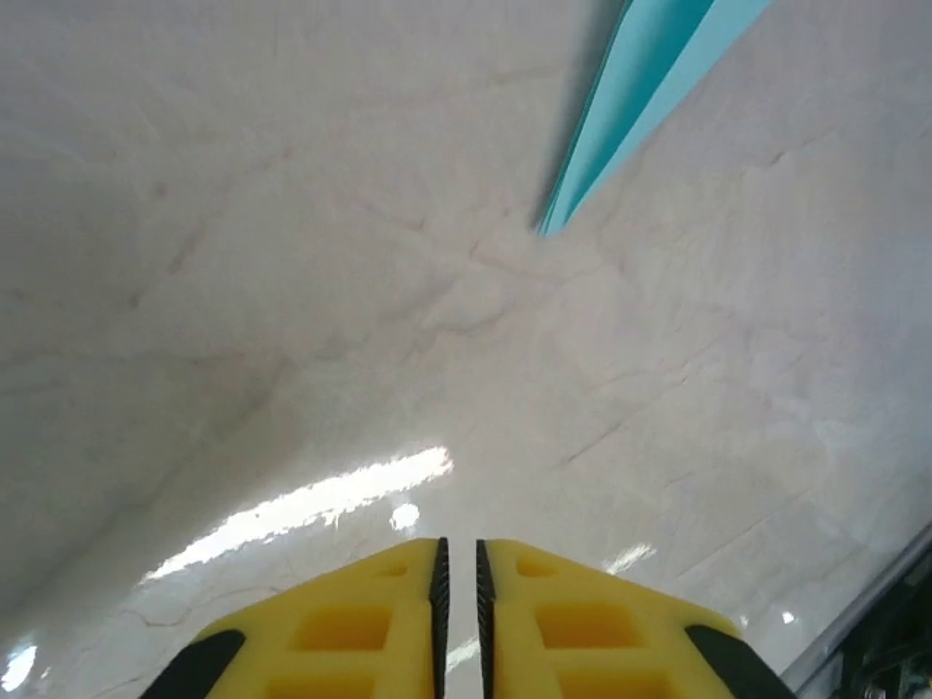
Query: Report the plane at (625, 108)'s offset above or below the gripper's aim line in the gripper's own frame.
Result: up: 6.5 cm
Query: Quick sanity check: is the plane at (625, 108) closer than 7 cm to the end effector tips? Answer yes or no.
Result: no
